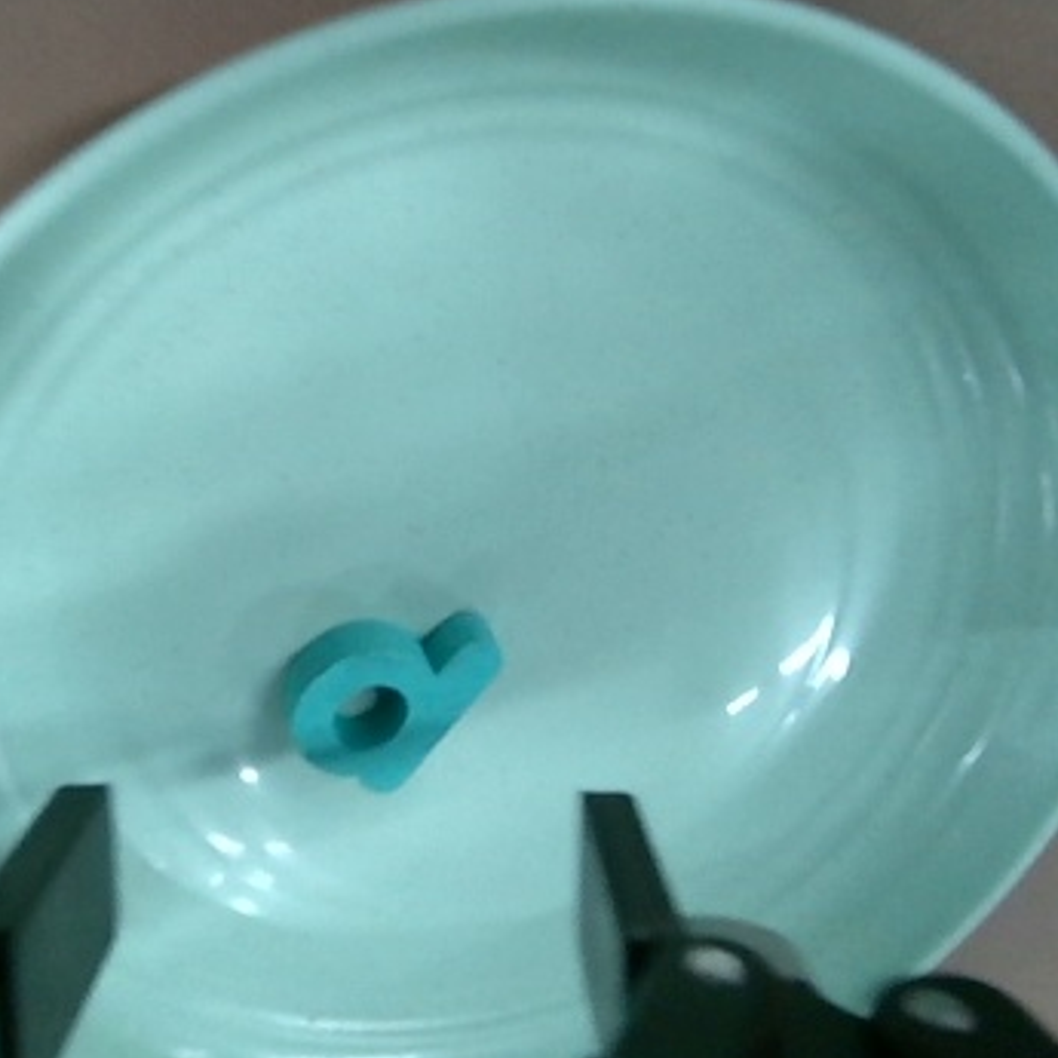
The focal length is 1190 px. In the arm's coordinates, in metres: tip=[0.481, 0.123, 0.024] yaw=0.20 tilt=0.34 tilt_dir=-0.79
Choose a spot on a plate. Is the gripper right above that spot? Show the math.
Plate: at (670, 348)
Spot straight below the gripper: (335, 764)
Gap right in the image ≈ 0.051 m
Gap up in the image ≈ 0.061 m
Image right, in the arm's axes = (cos(yaw), sin(yaw)) = (cos(0.20), sin(0.20)) = (0.980, 0.199)
Image up, in the arm's axes = (-sin(yaw), cos(yaw)) = (-0.199, 0.980)
Move = gap right × image right + gap up × image up = 0.051 × (0.980, 0.199) + 0.061 × (-0.199, 0.980) = (0.038, 0.070) m
Target = tip + move = (0.481, 0.123) + (0.038, 0.070) = (0.519, 0.193) m
Distance to move = √(0.038² + 0.070²) = 0.080 m
Lined up (within 0.02 m)? 0.080 ≥ 0.02, so no
